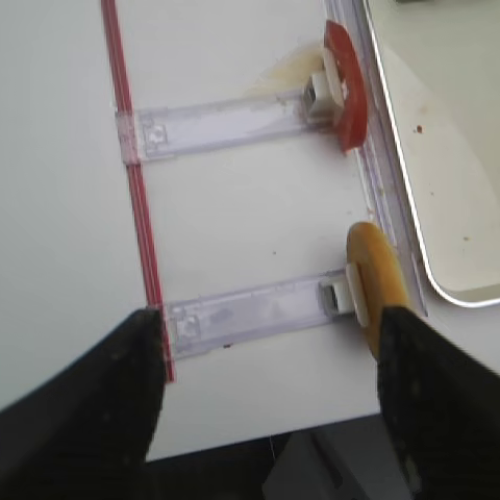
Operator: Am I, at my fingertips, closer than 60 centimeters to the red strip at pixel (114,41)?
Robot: Yes
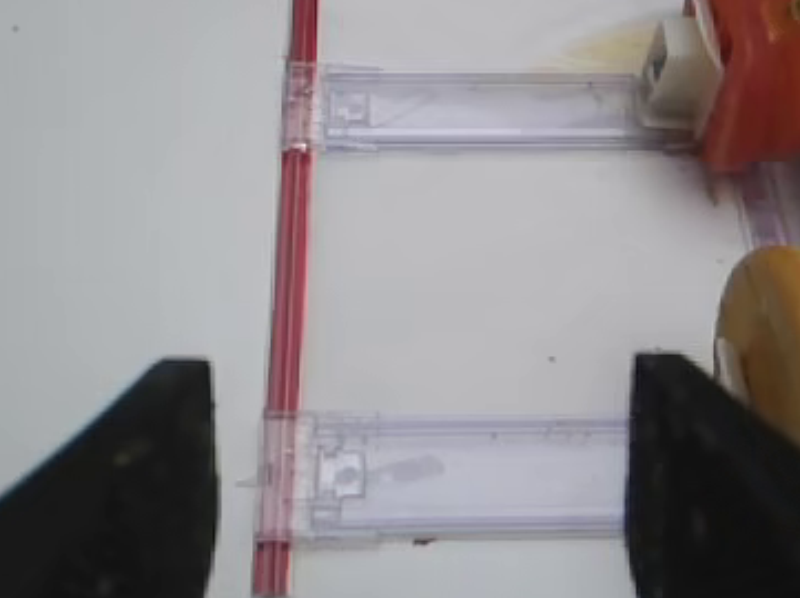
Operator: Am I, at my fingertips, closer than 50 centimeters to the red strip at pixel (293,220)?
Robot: Yes
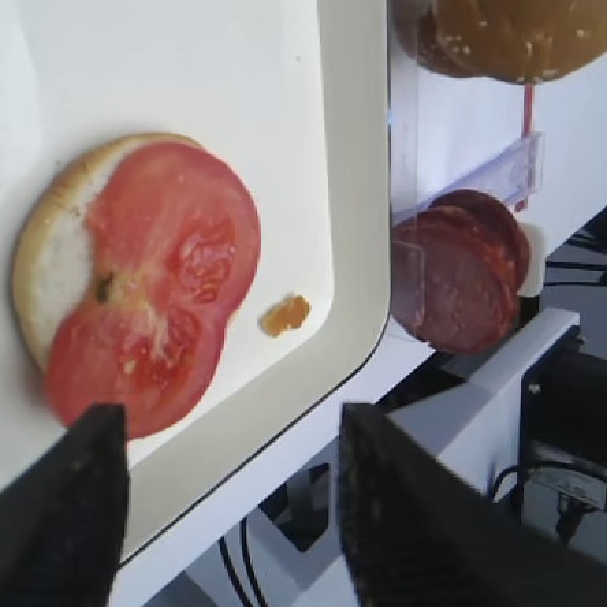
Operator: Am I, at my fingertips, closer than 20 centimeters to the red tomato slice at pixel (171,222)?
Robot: Yes
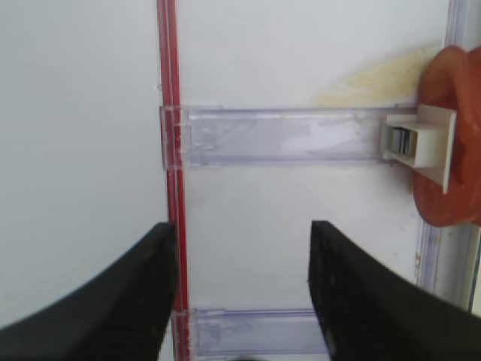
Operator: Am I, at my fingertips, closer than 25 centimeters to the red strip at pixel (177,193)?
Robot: Yes
